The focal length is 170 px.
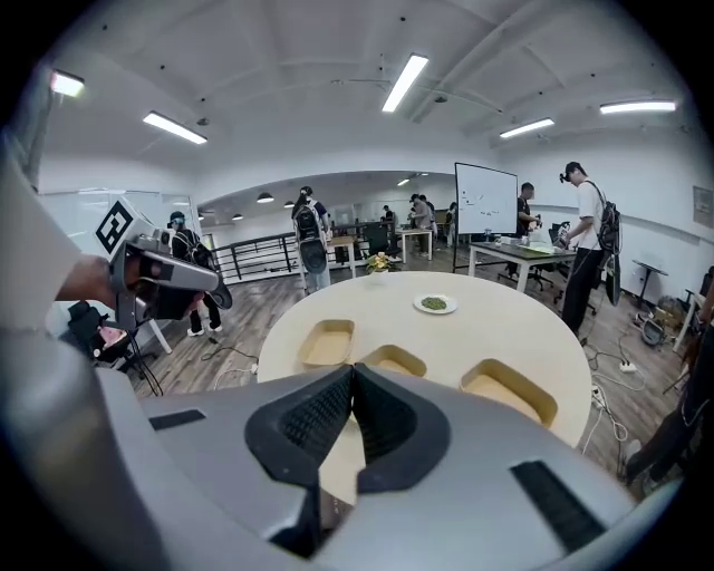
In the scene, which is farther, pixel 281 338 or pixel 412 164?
pixel 412 164

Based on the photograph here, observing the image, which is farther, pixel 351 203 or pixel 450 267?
pixel 351 203

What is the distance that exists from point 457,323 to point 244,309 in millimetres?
2982

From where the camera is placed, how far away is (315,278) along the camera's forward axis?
246.2 cm

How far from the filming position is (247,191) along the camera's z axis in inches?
129.08

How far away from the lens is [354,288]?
826 mm

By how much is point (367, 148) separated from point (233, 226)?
4.084m

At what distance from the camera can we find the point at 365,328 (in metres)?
0.500

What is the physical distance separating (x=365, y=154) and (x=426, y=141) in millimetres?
1628

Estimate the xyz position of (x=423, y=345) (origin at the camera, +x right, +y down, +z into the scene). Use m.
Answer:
(0.168, 0.154, 0.400)

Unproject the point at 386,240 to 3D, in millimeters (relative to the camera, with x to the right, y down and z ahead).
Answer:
(610, -934, 3434)

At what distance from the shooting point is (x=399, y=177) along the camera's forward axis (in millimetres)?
4285

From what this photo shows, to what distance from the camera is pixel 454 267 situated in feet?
6.923

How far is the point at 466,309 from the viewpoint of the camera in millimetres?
523

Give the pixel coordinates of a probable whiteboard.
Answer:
(486, 205)

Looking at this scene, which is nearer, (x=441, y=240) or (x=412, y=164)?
(x=412, y=164)

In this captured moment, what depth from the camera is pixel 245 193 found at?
377.1 centimetres

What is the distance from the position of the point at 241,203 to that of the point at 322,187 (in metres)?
2.315
